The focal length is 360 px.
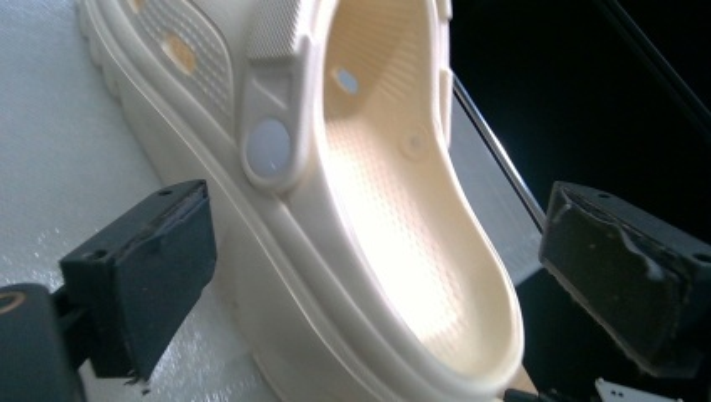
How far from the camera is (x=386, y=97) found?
0.165 meters

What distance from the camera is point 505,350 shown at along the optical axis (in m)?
0.114

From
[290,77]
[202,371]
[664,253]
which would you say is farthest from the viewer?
[202,371]

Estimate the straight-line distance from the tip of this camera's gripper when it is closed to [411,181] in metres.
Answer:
0.049

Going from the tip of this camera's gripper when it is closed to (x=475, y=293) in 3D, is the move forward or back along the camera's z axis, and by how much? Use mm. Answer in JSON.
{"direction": "forward", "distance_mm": 25}

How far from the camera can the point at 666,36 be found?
1.050 meters

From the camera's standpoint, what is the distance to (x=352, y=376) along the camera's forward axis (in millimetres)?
94

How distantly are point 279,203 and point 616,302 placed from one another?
0.082 m

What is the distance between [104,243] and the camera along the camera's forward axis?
6.2cm

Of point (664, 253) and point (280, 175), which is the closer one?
point (664, 253)

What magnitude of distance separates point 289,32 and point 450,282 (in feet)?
0.347

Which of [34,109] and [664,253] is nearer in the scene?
[664,253]

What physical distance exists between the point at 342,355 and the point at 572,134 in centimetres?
111.1

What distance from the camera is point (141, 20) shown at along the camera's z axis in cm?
12.6

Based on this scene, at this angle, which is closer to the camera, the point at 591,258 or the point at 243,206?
the point at 591,258

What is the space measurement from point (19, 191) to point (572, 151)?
1143 mm

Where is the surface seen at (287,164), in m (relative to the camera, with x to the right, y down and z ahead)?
(-0.017, -0.009, 0.095)

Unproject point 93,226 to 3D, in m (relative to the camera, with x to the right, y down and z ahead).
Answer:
(-0.084, 0.009, 0.115)

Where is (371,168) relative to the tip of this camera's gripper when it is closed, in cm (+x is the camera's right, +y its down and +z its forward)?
(-0.3, -2.1, 5.0)

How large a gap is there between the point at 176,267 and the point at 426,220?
0.101 meters

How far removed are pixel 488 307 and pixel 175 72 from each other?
0.446 ft

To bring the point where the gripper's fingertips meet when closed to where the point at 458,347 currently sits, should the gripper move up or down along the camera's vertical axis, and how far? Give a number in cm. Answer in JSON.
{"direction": "down", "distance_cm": 4.2}

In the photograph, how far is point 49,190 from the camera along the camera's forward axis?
0.114 m

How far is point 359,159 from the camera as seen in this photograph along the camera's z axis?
6.46 inches

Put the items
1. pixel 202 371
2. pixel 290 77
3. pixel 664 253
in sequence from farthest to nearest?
1. pixel 202 371
2. pixel 290 77
3. pixel 664 253

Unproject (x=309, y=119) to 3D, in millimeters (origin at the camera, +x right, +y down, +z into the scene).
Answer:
(-11, -21, 94)

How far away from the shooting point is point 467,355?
0.116m
